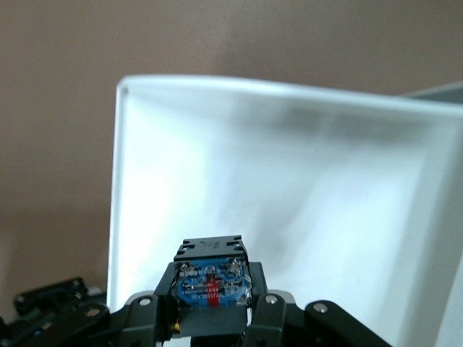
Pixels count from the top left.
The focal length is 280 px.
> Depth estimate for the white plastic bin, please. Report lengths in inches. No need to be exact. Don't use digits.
Nine inches
